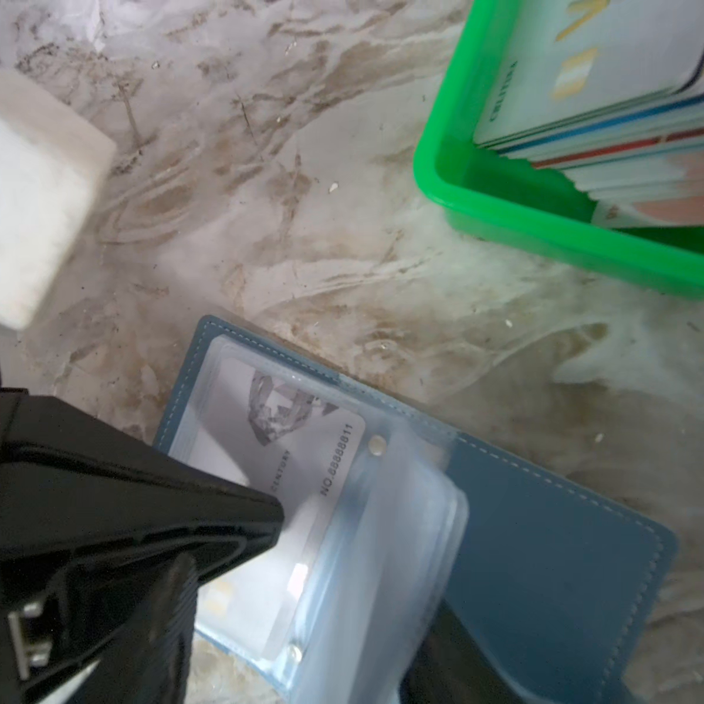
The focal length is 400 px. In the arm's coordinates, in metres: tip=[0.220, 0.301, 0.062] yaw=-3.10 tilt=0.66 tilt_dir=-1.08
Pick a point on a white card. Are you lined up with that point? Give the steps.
White card: pixel (276, 441)
Spot straight below the gripper: (337, 522)
Gap right in the picture ≈ -0.023 m
Gap up in the picture ≈ 0.025 m
Picture right, in the arm's axes = (cos(yaw), sin(yaw)) = (cos(-3.10), sin(-3.10)) = (-0.999, -0.042)
Picture up, in the arm's axes = (-sin(yaw), cos(yaw)) = (0.042, -0.999)
Move = gap right × picture right + gap up × picture up = -0.023 × (-0.999, -0.042) + 0.025 × (0.042, -0.999) = (0.024, -0.024) m
Goal = tip + move = (0.220, 0.301) + (0.024, -0.024) = (0.244, 0.277) m
Distance to move = √(0.024² + (-0.024)²) = 0.034 m
Lined up (within 0.02 m)? 0.034 ≥ 0.02, so no
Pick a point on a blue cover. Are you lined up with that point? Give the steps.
Blue cover: pixel (561, 565)
Spot straight below the gripper: (337, 522)
Gap right in the picture ≈ 0.067 m
Gap up in the picture ≈ -0.006 m
Picture right, in the arm's axes = (cos(yaw), sin(yaw)) = (cos(-3.10), sin(-3.10)) = (-0.999, -0.042)
Picture up, in the arm's axes = (-sin(yaw), cos(yaw)) = (0.042, -0.999)
Move = gap right × picture right + gap up × picture up = 0.067 × (-0.999, -0.042) + (-0.006) × (0.042, -0.999) = (-0.067, 0.003) m
Goal = tip + move = (0.220, 0.301) + (-0.067, 0.003) = (0.153, 0.304) m
Distance to move = √((-0.067)² + 0.003²) = 0.067 m
Lined up (within 0.02 m)? 0.067 ≥ 0.02, so no
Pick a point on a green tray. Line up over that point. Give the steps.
Green tray: pixel (698, 262)
Spot straight below the gripper: (337, 522)
Gap right in the picture ≈ 0.087 m
Gap up in the picture ≈ 0.066 m
Picture right, in the arm's axes = (cos(yaw), sin(yaw)) = (cos(-3.10), sin(-3.10)) = (-0.999, -0.042)
Picture up, in the arm's axes = (-sin(yaw), cos(yaw)) = (0.042, -0.999)
Move = gap right × picture right + gap up × picture up = 0.087 × (-0.999, -0.042) + 0.066 × (0.042, -0.999) = (-0.084, -0.070) m
Goal = tip + move = (0.220, 0.301) + (-0.084, -0.070) = (0.136, 0.231) m
Distance to move = √((-0.084)² + (-0.070)²) = 0.109 m
Lined up before moving (within 0.02 m)? 0.109 ≥ 0.02, so no
